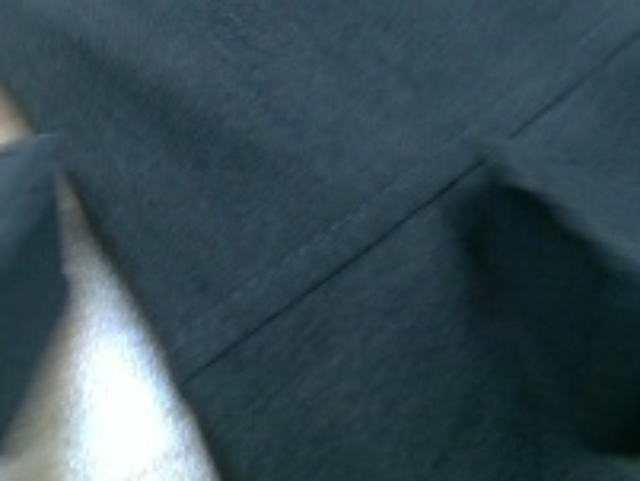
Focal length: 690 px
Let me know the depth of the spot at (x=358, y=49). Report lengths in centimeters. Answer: 11.6 centimeters
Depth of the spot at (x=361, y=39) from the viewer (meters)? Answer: 0.117 meters
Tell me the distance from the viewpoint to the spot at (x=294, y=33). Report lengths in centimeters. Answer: 11.4 centimeters
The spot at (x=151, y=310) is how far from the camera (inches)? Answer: 3.6 inches
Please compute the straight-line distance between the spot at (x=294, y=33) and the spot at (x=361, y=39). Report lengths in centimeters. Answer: 1.1 centimeters
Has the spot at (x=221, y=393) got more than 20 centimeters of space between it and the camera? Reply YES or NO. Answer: NO
